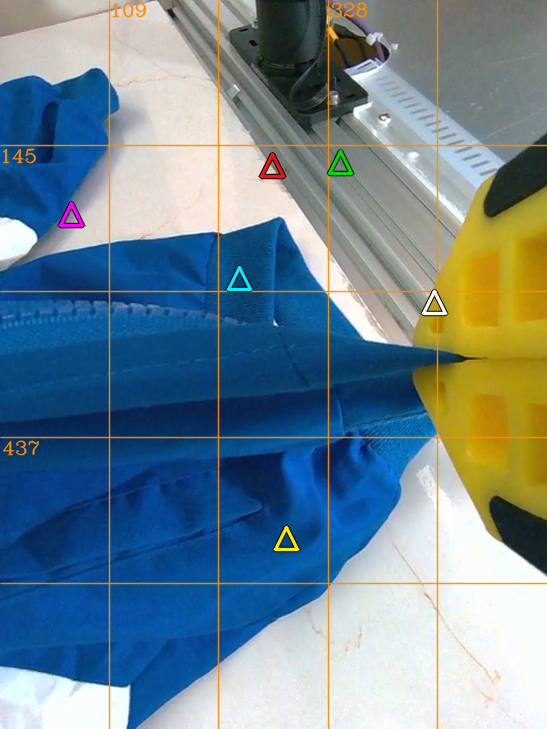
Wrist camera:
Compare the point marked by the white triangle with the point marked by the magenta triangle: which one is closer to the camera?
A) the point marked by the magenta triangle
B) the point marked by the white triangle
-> B)
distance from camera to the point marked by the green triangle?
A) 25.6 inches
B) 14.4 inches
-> B)
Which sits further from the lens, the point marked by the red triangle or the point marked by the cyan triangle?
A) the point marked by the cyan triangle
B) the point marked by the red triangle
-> B)
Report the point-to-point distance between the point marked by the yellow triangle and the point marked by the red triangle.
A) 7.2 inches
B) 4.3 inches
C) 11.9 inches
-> C)
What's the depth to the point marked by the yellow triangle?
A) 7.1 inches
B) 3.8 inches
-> A)
